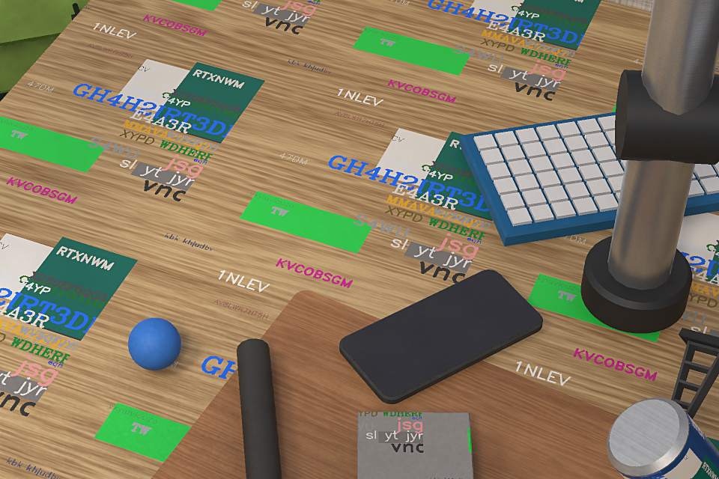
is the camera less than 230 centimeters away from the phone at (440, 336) Yes.
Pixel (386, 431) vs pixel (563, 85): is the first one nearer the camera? Yes.
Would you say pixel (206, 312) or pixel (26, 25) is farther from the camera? Pixel (26, 25).
